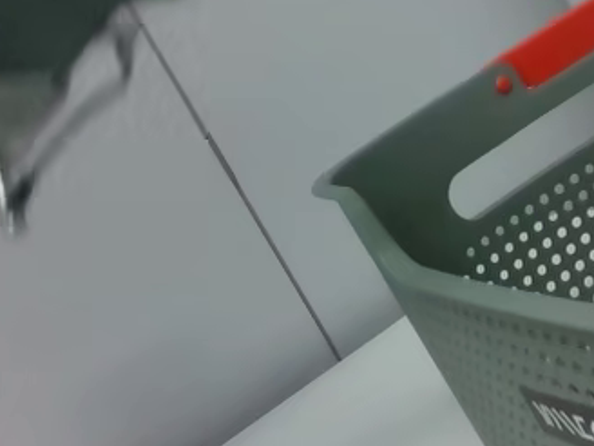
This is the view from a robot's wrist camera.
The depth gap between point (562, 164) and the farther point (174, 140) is 0.299 meters.
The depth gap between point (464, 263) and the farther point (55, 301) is 0.288 meters.
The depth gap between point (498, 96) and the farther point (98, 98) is 0.286 meters.
